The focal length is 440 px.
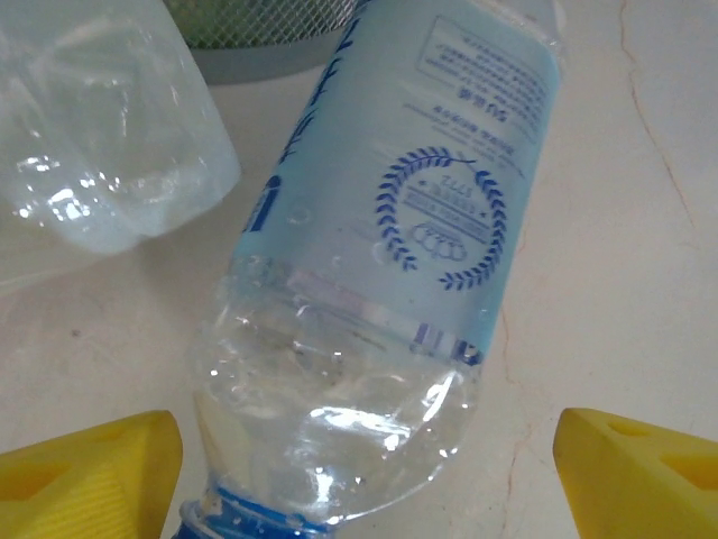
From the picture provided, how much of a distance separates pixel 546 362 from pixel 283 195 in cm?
11.0

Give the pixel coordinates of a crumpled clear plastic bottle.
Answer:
[107,124]

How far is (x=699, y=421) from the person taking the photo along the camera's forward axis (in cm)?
15.8

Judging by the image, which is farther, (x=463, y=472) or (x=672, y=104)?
(x=672, y=104)

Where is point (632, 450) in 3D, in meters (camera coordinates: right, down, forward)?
(0.044, 0.029, 0.070)

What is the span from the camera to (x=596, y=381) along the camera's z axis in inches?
5.89

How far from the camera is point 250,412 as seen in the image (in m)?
0.074

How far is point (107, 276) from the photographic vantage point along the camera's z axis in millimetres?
116

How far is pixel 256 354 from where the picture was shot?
0.245ft

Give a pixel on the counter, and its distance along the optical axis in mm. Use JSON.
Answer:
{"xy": [628, 281], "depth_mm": 165}

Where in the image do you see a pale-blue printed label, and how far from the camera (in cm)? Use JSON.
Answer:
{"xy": [449, 191], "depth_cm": 8.5}

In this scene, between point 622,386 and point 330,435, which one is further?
point 622,386

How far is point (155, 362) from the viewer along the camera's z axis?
114 millimetres

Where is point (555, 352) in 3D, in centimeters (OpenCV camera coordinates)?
(6.6, 2.8, 14.8)

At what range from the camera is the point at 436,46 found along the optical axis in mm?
91

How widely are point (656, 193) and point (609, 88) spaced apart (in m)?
0.050

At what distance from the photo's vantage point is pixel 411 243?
0.081m

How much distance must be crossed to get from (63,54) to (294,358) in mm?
60

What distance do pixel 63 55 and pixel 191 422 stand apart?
0.086m

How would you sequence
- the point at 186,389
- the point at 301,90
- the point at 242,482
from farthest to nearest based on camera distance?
the point at 301,90
the point at 186,389
the point at 242,482
